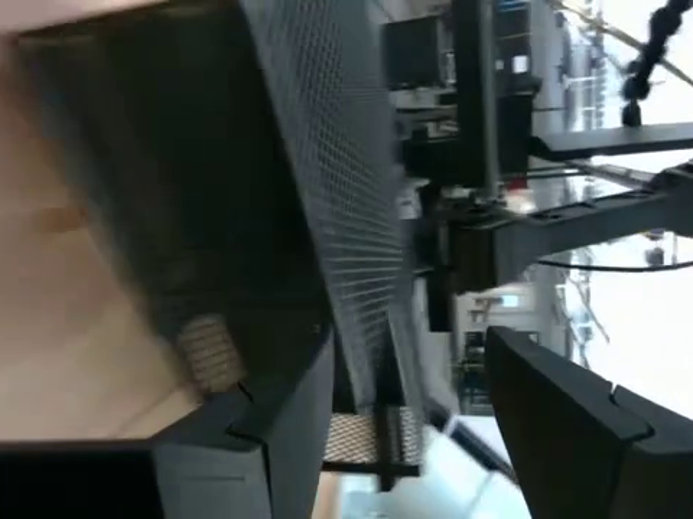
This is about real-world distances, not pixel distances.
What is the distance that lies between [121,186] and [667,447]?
0.602 feet

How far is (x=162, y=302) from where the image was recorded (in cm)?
20.6

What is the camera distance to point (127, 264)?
190mm

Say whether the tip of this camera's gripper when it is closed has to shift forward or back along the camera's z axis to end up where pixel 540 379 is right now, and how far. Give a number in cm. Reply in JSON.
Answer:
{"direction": "back", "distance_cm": 3.2}

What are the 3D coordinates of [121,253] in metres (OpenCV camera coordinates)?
(-0.088, -0.003, 0.188)

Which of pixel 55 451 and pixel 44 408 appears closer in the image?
pixel 55 451

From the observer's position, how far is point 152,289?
20.1 cm

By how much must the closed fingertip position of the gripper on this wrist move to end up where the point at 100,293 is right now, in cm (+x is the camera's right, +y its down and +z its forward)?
(-10.6, -0.8, 6.8)

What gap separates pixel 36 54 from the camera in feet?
0.51

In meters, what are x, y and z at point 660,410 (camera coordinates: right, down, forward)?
(0.045, 0.021, 0.063)

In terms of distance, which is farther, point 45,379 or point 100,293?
point 100,293

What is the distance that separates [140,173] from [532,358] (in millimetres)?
154

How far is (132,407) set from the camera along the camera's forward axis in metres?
0.19

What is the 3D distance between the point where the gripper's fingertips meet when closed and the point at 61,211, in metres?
0.13

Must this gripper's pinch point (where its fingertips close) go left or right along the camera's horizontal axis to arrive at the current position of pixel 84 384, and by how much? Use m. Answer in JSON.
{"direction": "left", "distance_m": 0.108}

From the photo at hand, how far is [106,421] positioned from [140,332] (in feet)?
0.12

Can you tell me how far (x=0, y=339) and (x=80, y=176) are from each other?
0.200ft

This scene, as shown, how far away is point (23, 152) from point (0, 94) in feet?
0.06

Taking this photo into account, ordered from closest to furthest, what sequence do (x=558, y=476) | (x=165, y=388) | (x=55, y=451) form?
(x=55, y=451) < (x=558, y=476) < (x=165, y=388)

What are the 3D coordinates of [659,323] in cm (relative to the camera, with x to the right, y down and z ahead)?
(253.3, 52.0, 363.3)

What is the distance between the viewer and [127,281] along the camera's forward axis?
190 mm

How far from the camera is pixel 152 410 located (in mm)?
199

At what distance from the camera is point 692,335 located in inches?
139.89

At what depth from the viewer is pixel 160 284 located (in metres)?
0.20

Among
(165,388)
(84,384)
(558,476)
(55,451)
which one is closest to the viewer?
(55,451)

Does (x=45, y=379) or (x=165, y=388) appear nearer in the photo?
(x=45, y=379)

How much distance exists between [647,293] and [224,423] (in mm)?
4370
